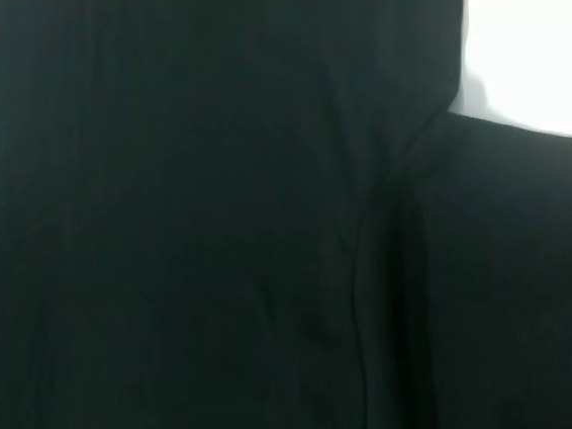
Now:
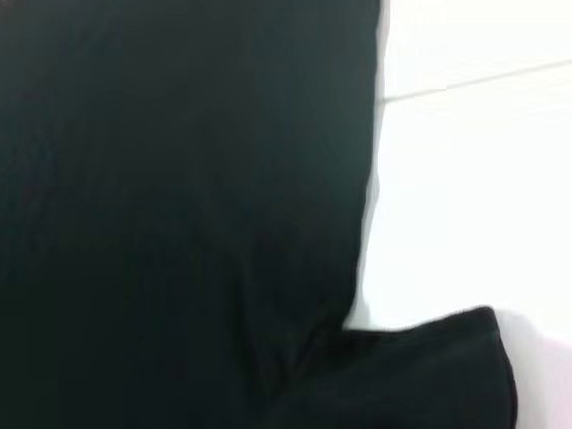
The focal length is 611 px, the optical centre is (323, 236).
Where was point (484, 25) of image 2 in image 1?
out of view
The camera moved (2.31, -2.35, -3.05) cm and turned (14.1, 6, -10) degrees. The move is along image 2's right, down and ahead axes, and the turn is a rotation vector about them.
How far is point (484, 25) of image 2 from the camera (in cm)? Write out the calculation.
In image 1: out of view, so can't triangulate
Depth by eye ≈ 37.1 cm
